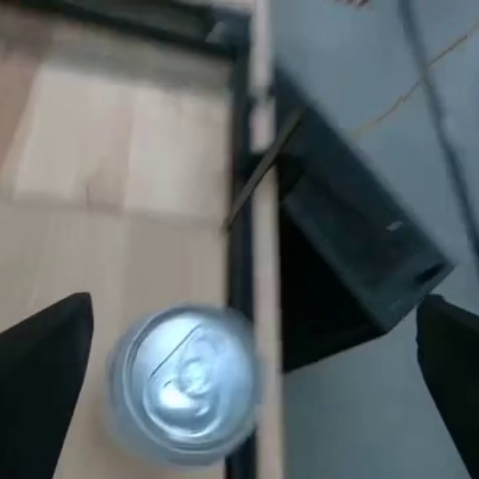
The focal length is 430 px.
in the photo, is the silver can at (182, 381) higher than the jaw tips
No.
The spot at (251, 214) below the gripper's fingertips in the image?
No.
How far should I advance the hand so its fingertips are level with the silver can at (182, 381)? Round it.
Along the gripper's pointing direction, the silver can at (182, 381) lies ahead of the fingertips by 0.04 m.
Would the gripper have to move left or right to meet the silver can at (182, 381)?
For alignment with the silver can at (182, 381), the direction of travel is left.
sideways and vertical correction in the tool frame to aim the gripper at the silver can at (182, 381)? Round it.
In the gripper's own frame, pointing the fingers straight at the silver can at (182, 381) calls for a shift of 0.02 m to the left and 0.05 m down.
